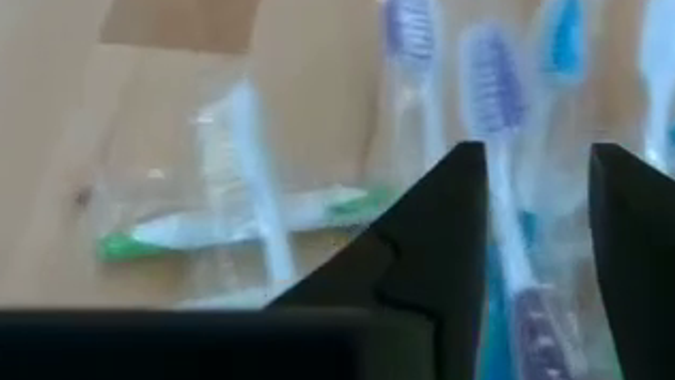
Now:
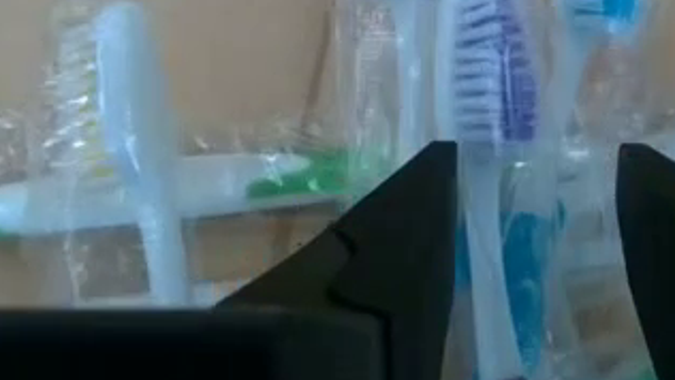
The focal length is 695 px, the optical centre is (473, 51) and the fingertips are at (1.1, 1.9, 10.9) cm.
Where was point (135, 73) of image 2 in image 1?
[258, 124]
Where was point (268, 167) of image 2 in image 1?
[340, 197]
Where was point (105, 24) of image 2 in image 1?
[234, 93]
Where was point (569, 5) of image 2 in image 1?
[536, 67]
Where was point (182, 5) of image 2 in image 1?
[274, 91]
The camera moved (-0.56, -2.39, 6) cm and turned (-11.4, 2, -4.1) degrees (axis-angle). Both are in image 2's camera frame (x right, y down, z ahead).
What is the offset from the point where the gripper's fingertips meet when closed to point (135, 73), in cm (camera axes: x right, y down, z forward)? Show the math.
Same point in image 1: (258, 124)
Lens distortion: small
Corrected for the turn = (258, 124) rotated by (11.4, -2, 4.1) degrees = (231, -31)
Parallax in y = -31 - 73 = -104 px
Pixels from centre = -31 - 51 = -82 px
Depth = (focal length * move down - pixels from centre * move ahead) / parallax = (695 * (-2.39) - (-82) * 6) / (-104) = (-1661.05 - (-492)) / (-104) = -1169.05 / (-104) = 11.2 cm
Right of the camera = (x - centre x) * depth / focal length = (135 - 473) * 11.2 / 695 = -5.4 cm
Down from the camera = (y - centre y) * depth / focal length = (73 - 51) * 11.2 / 695 = 0.4 cm
Offset = (right, down, depth) - fingertips = (-5.4, 0.4, 11.2) - (1.1, 1.9, 10.9) = (-6.5, -1.5, 0.3) cm
Between the fingers? no
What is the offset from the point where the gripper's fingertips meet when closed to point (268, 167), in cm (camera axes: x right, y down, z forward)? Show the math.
Same point in image 1: (340, 197)
Lens distortion: small
Corrected for the turn = (340, 197) rotated by (11.4, -2, 4.1) degrees = (312, 47)
Parallax in y = 47 - 167 = -120 px
Pixels from centre = 47 - 51 = -4 px
Depth = (focal length * move down - pixels from centre * move ahead) / parallax = (695 * (-2.39) - (-4) * 6) / (-120) = (-1661.05 - (-24)) / (-120) = -1637.05 / (-120) = 13.6 cm
Right of the camera = (x - centre x) * depth / focal length = (268 - 473) * 13.6 / 695 = -4.0 cm
Down from the camera = (y - centre y) * depth / focal length = (167 - 51) * 13.6 / 695 = 2.3 cm
Offset = (right, down, depth) - fingertips = (-4.0, 2.3, 13.6) - (1.1, 1.9, 10.9) = (-5.1, 0.4, 2.7) cm
Between the fingers? no
